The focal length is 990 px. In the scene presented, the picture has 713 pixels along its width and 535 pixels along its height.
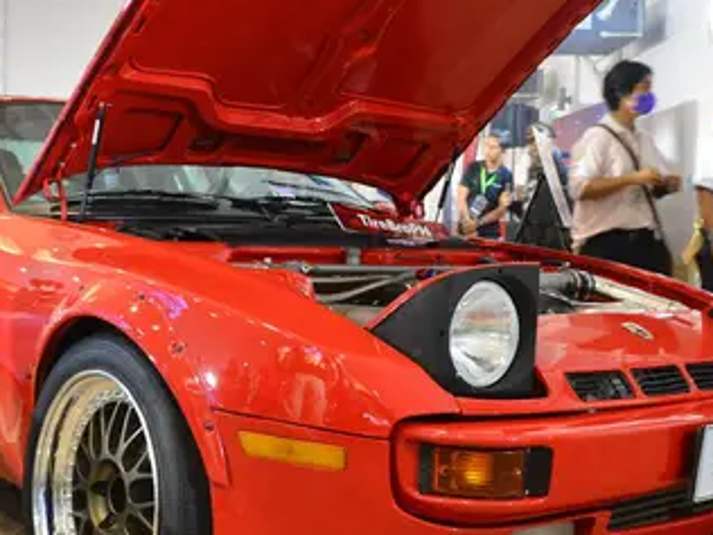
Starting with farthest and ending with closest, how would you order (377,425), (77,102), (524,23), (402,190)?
(402,190)
(524,23)
(77,102)
(377,425)

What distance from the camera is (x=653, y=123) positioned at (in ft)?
29.7

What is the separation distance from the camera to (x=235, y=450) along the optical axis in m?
1.47

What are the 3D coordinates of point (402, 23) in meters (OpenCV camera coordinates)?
(0.11, -0.59, 2.40)

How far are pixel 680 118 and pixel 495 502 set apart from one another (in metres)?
8.24

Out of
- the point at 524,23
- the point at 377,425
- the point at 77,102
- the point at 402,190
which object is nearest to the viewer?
the point at 377,425

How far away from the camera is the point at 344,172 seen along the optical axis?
2.88m

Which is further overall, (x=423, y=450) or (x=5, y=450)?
(x=5, y=450)

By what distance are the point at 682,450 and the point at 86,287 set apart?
107 centimetres

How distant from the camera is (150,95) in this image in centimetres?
220

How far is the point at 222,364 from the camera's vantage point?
1.50 metres

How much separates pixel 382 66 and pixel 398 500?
141 centimetres

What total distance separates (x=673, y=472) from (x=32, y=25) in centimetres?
1963

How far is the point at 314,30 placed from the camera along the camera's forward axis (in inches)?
91.5

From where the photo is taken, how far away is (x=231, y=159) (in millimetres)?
2577

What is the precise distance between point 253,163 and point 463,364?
4.29 ft

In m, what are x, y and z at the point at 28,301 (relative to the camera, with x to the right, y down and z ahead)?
(-0.65, 0.07, 1.96)

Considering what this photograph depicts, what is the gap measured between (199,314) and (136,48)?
29.3 inches

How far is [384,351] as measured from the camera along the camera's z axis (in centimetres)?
143

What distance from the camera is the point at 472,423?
1.42 m

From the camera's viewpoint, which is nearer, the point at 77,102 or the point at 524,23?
the point at 77,102

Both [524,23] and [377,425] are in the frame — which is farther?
[524,23]

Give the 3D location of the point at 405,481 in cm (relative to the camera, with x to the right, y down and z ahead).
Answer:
(7, 30, 138)
